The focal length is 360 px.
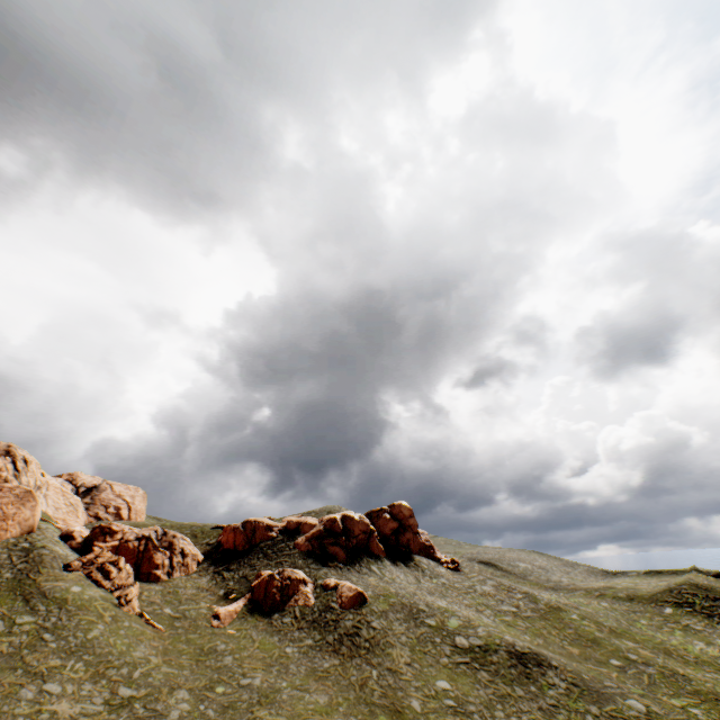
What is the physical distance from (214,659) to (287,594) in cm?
973

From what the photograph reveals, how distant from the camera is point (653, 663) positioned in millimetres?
33188

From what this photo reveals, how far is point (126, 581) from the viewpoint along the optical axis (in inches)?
1335

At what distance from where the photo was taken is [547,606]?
43.2 meters

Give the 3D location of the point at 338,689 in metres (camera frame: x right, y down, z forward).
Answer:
(-1.57, 23.62, 25.84)

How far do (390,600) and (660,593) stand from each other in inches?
1605

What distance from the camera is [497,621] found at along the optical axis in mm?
38500

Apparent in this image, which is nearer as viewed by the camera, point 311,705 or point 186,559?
point 311,705

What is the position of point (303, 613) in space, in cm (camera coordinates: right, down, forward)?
(-545, 2433, 3453)

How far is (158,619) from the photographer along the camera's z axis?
32062 mm

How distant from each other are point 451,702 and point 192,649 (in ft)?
66.2

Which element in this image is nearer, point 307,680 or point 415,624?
point 307,680

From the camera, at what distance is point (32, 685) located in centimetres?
2094

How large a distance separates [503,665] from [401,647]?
8.59 m

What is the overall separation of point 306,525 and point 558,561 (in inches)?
2421

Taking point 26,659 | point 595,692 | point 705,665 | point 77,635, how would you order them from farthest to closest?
1. point 705,665
2. point 595,692
3. point 77,635
4. point 26,659

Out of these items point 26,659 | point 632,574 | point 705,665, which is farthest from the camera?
point 632,574

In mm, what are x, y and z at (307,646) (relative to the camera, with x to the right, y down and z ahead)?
(-4443, 24319, 30578)

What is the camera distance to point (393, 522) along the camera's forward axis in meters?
54.7

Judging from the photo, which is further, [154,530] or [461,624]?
[154,530]

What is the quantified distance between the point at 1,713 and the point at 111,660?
21.3 ft

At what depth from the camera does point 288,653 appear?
2953 centimetres

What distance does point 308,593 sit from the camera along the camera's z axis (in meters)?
36.8
